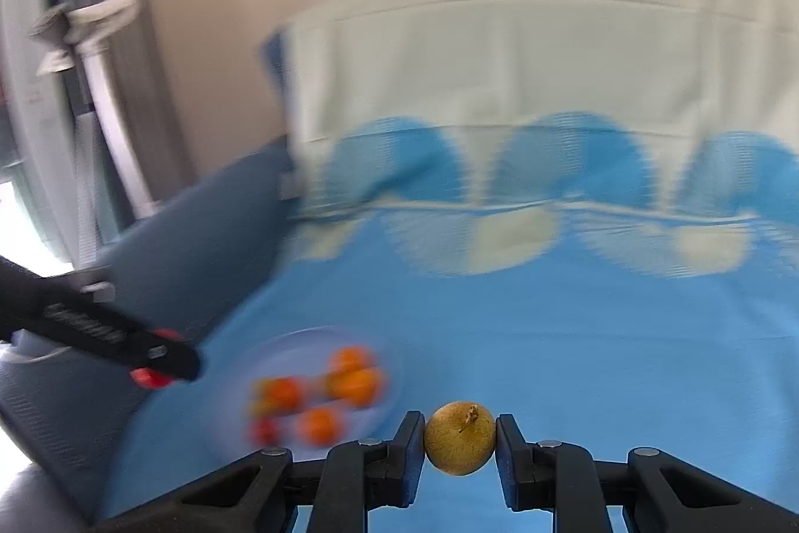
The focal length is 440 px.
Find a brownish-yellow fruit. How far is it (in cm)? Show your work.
Position in the image: (459, 439)
Edges: (460, 401), (460, 476)
Size in the image = 476 − 401 = 75 px
Physical size ≈ 2.3 cm
Depth = focal length × physical size ÷ size in the image = 440 × 2.3 ÷ 75 = 13.5 cm
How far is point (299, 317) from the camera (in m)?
0.535
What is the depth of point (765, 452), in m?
0.292
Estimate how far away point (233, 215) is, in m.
0.586
